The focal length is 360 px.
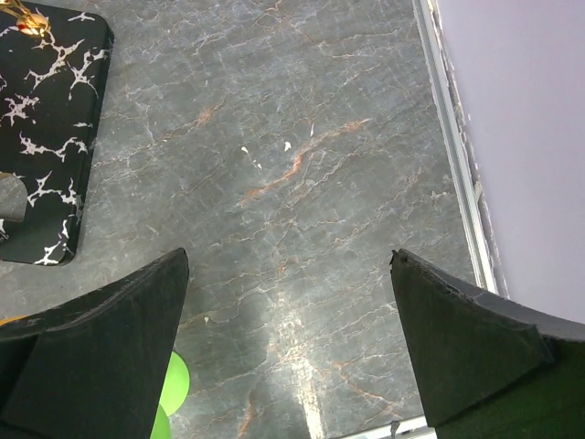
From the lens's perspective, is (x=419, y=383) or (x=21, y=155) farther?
(x=21, y=155)

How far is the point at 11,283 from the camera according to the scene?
0.356 metres

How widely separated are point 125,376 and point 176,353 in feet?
0.977

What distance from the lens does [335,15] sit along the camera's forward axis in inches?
16.33

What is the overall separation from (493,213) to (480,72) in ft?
0.547

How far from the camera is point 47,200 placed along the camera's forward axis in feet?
1.143

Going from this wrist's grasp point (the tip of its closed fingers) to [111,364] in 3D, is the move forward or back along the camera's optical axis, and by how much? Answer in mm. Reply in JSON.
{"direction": "back", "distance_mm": 62}

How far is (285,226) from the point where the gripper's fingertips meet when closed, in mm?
240

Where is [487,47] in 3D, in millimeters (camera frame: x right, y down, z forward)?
(214, -190, 387)

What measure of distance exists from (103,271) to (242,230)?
5.84 inches

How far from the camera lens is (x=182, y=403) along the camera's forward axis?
1.183 feet

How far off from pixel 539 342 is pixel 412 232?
355mm

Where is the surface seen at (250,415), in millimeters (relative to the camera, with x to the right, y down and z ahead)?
(-43, 203, 370)

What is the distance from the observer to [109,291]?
0.324 ft

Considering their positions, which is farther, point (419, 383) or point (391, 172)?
point (391, 172)

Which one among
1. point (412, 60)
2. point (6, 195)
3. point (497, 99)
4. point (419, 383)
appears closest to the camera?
point (419, 383)

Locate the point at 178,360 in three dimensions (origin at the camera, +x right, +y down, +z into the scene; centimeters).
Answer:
(-11.7, 14.4, 36.4)

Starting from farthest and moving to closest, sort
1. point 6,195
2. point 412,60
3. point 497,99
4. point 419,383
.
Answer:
point 412,60
point 497,99
point 6,195
point 419,383

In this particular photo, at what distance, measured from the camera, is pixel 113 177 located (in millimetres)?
374

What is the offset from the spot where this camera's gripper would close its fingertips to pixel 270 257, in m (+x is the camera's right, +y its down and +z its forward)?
(-0.022, 0.023, 0.235)

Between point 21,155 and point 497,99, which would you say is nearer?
point 21,155

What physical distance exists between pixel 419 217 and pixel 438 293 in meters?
0.321

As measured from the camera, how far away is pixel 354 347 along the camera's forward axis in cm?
38.6

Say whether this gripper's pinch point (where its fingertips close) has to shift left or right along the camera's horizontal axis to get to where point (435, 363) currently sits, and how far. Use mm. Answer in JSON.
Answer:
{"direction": "right", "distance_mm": 44}

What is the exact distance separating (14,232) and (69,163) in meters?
0.084

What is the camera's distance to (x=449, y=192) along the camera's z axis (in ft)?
1.352

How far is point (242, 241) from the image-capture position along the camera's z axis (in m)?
0.383
